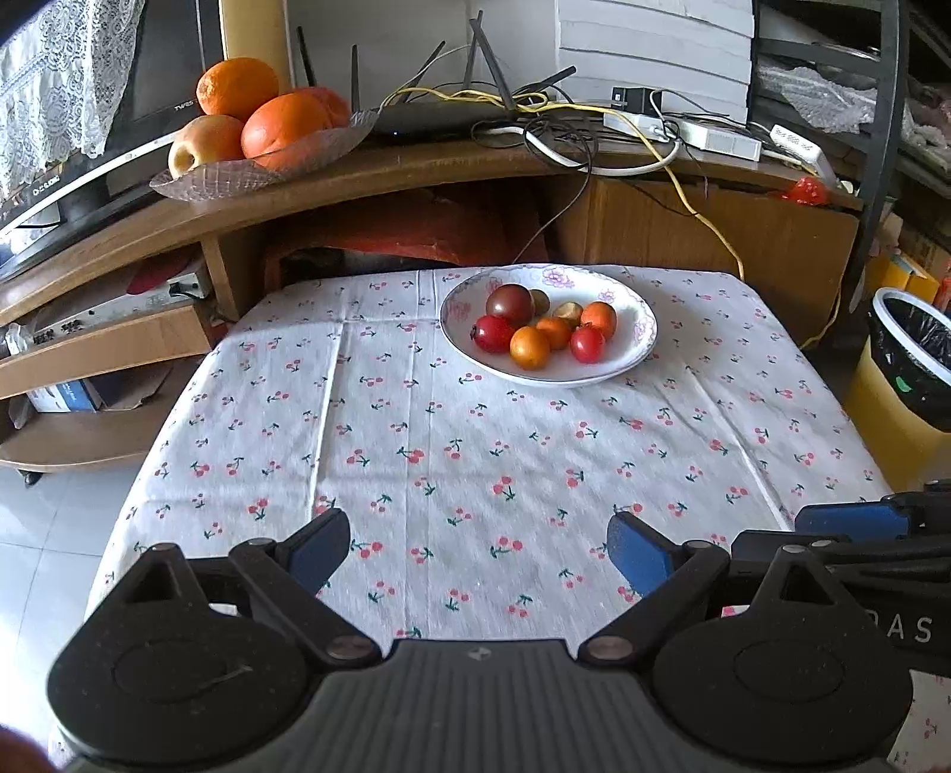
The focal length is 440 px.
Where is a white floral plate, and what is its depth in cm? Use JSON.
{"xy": [563, 283], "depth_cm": 41.9}
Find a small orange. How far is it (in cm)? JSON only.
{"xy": [599, 315], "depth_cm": 34.9}
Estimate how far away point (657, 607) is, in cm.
6.7
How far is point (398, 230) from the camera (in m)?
0.462
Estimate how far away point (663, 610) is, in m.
0.066
